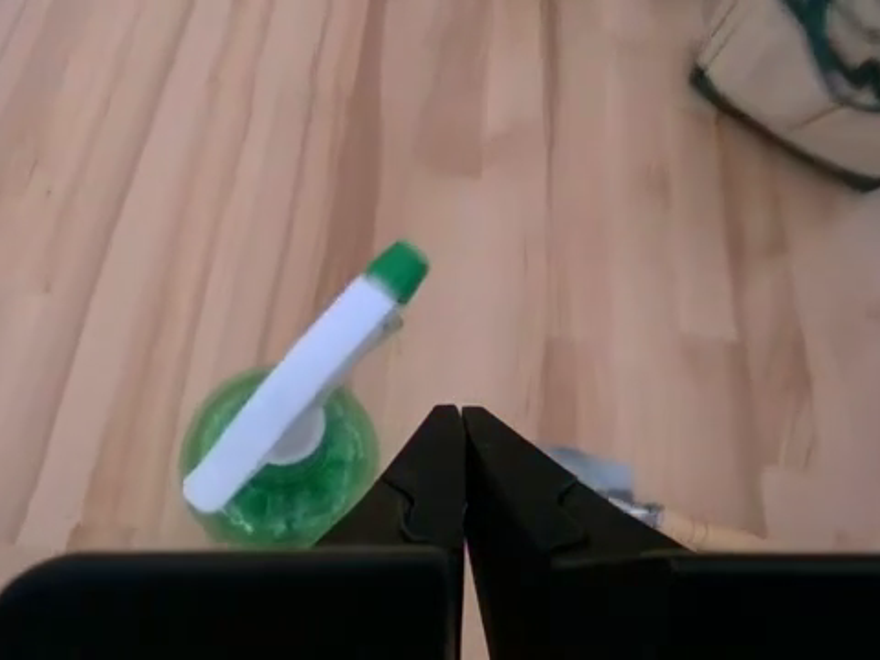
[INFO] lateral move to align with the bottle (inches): 2.2 to the left
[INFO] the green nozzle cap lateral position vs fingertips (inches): 0.5 to the left
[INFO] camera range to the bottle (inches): 6.5
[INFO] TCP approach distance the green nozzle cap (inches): 2.7
